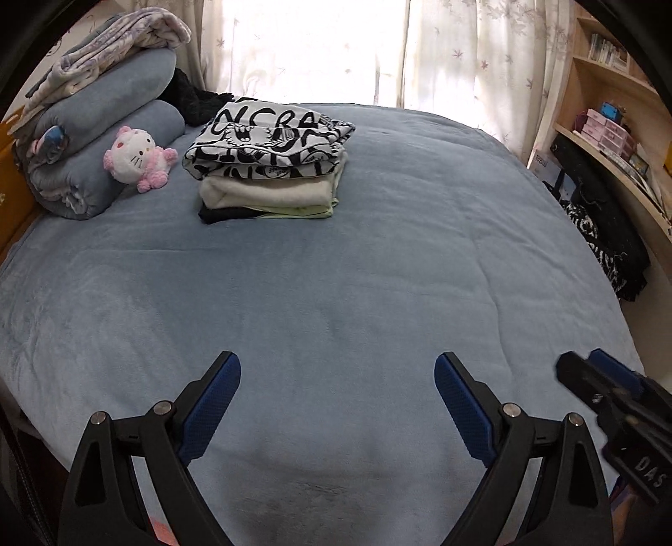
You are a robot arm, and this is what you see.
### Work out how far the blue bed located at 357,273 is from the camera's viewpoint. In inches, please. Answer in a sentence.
The range from the camera to the blue bed located at 357,273 is 14.8 in.

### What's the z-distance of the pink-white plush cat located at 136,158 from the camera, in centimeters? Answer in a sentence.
The distance between the lens and the pink-white plush cat located at 136,158 is 46.8 cm.

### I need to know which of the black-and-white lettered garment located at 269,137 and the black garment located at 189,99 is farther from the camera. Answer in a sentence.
Of the black-and-white lettered garment located at 269,137 and the black garment located at 189,99, the camera is farther from the black garment.

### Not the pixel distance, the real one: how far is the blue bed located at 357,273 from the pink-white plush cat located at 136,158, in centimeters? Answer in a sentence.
The distance of the blue bed located at 357,273 from the pink-white plush cat located at 136,158 is about 64.2 cm.

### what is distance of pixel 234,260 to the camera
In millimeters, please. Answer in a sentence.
Pixel 234,260 has a depth from the camera of 385 mm.

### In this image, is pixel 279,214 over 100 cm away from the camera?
no

